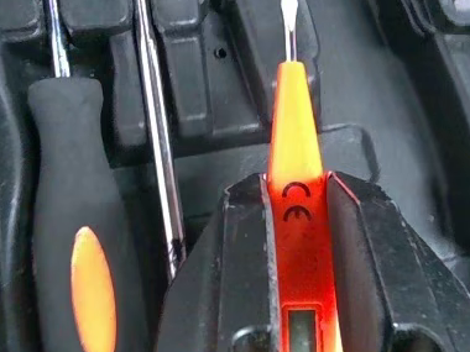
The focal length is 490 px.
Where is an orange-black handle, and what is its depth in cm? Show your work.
Pixel: (78, 276)
Edge pixels: (33, 263), (134, 251)
Span in the image = √((134 - 33)² + (263 - 251)²) = 102 px
True span ≈ 2.2 cm
Depth = focal length · true span / span in the image = 490 · 2.2 / 102 = 10.6 cm
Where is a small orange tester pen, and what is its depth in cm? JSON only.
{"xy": [294, 164], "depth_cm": 9.8}
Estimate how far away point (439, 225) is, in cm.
14.5
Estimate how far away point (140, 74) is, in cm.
13.0
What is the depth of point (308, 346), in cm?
9.3
